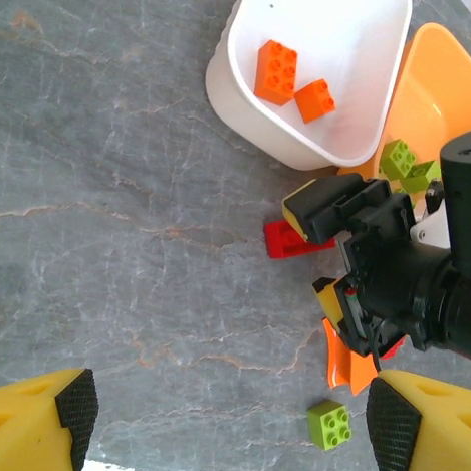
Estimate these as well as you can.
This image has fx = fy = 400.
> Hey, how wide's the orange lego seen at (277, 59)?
1.4 inches
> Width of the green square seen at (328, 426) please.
1.4 inches
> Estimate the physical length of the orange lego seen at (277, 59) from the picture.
2.1 inches
